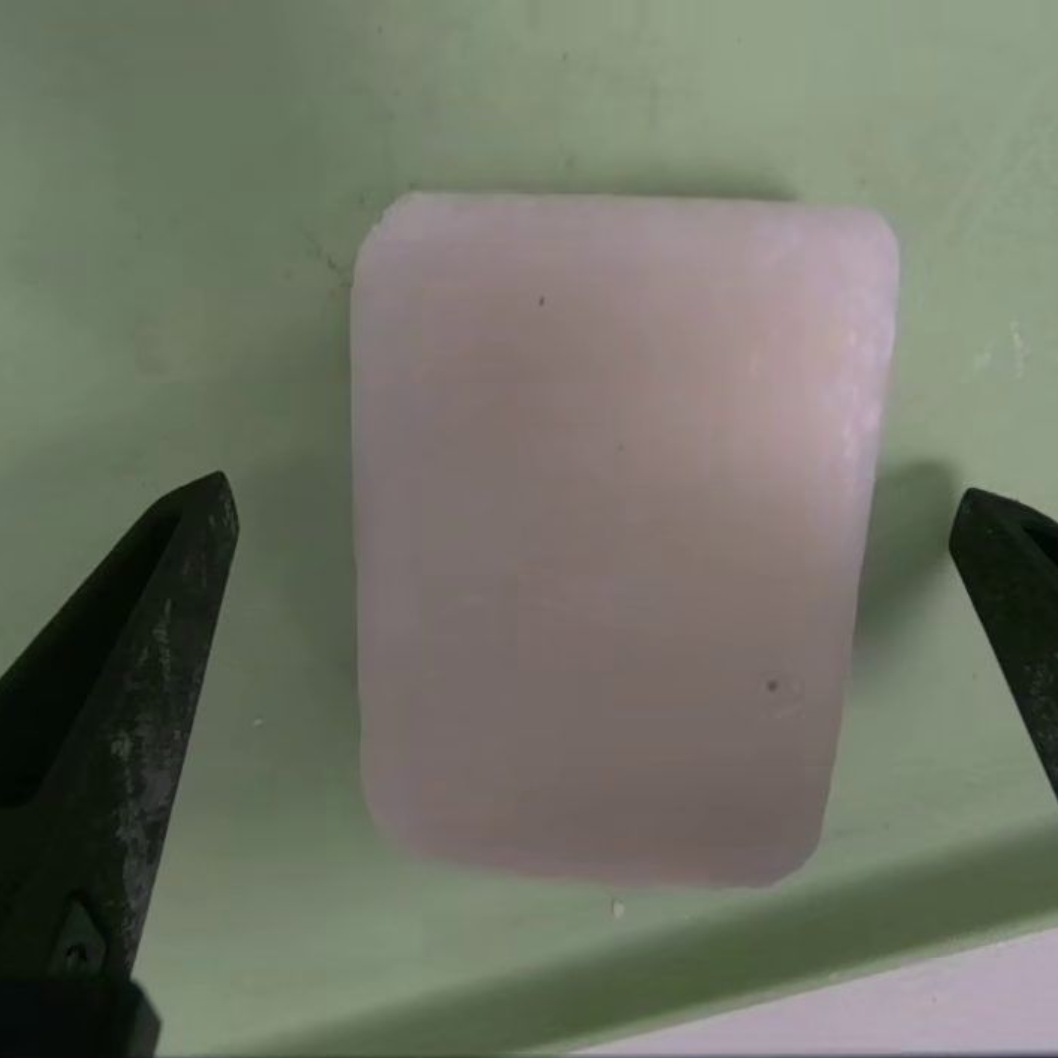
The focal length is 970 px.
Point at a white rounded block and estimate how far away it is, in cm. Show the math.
Location: (608, 540)
Edge pixels: (605, 881), (627, 196)
Size in the image = √((627 − 605)² + (881 − 196)²) = 685 px
True size ≈ 8.0 cm
Distance = focal length × true size ÷ size in the image = 970 × 8.0 ÷ 685 = 11.3 cm
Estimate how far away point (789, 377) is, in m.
0.10
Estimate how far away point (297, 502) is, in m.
0.14
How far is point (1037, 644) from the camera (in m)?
0.10
